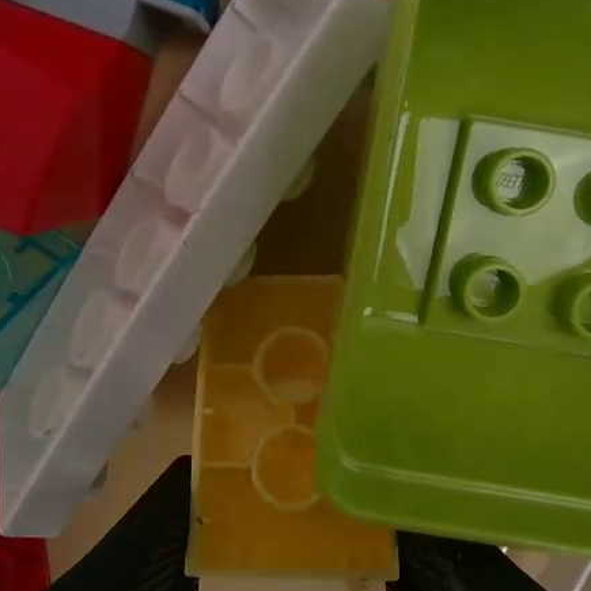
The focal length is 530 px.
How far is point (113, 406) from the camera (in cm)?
8.0
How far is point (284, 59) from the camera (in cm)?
6.5
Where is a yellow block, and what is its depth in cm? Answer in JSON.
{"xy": [266, 544], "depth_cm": 8.0}
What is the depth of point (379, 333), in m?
0.077
